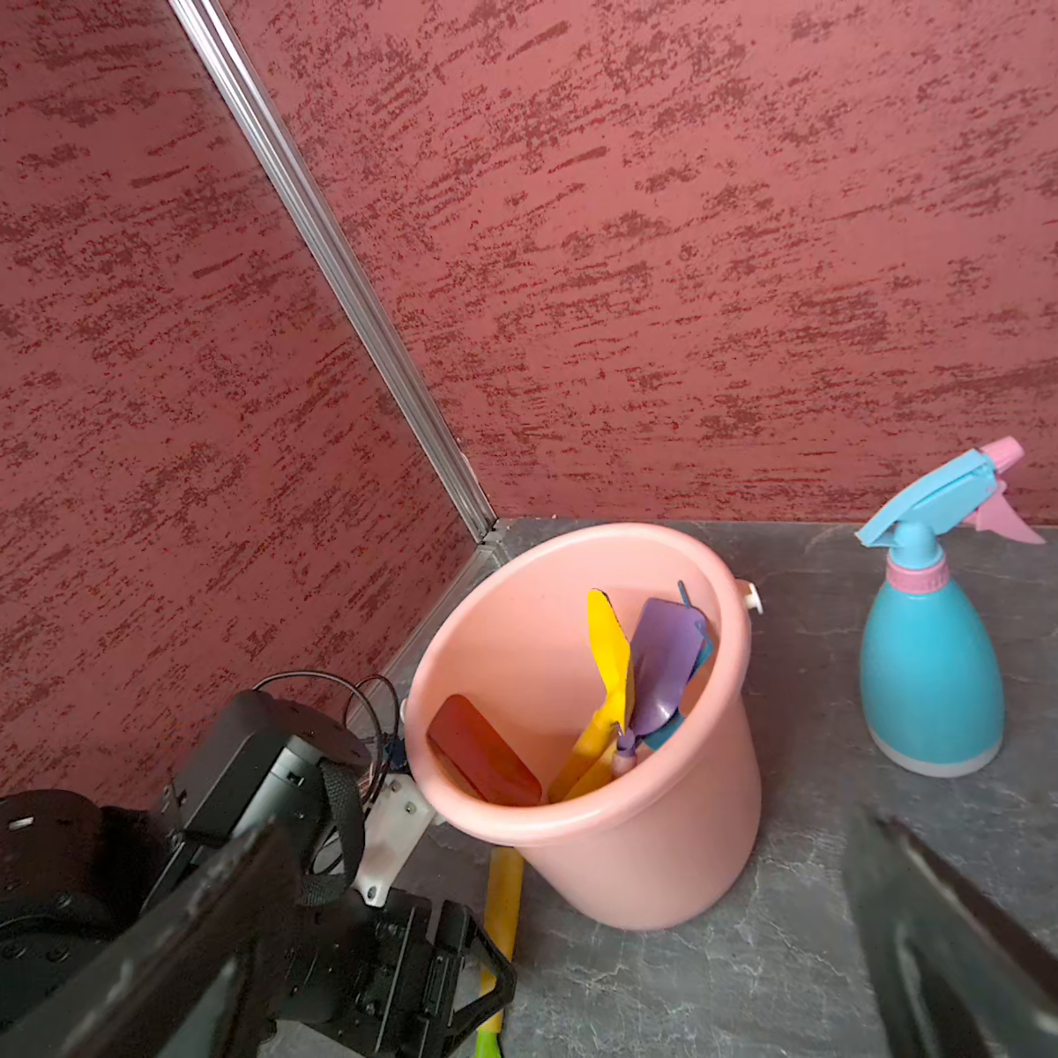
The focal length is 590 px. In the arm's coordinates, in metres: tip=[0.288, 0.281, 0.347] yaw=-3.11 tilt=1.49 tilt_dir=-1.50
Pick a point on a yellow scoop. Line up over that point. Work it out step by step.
Yellow scoop: at (610, 659)
Where the gripper would land: below the image
Error right in the image ≈ -0.045 m
Error up in the image ≈ 0.221 m
Image right, in the arm's axes = (cos(yaw), sin(yaw)) = (cos(-3.11), sin(-3.11)) = (-1.000, -0.032)
Image up, in the arm's axes = (-sin(yaw), cos(yaw)) = (0.032, -1.000)
Move = error right × image right + error up × image up = -0.045 × (-1.000, -0.032) + 0.221 × (0.032, -1.000) = (0.052, -0.220) m
New position = tip + move = (0.288, 0.281) + (0.052, -0.220) = (0.340, 0.061) m
Distance to move = √(0.052² + (-0.220)²) = 0.226 m
Already lined up (within 0.02 m)? 0.226 ≥ 0.02, so no
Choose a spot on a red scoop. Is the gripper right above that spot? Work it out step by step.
Red scoop: at (482, 751)
Where the gripper would land: below the image
Error right in the image ≈ -0.136 m
Error up in the image ≈ 0.189 m
Image right, in the arm's axes = (cos(yaw), sin(yaw)) = (cos(-3.11), sin(-3.11)) = (-1.000, -0.032)
Image up, in the arm's axes = (-sin(yaw), cos(yaw)) = (0.032, -1.000)
Move = error right × image right + error up × image up = -0.136 × (-1.000, -0.032) + 0.189 × (0.032, -1.000) = (0.142, -0.185) m
New position = tip + move = (0.288, 0.281) + (0.142, -0.185) = (0.430, 0.096) m
Distance to move = √(0.142² + (-0.185)²) = 0.233 m
Lined up (within 0.02 m)? 0.233 ≥ 0.02, so no
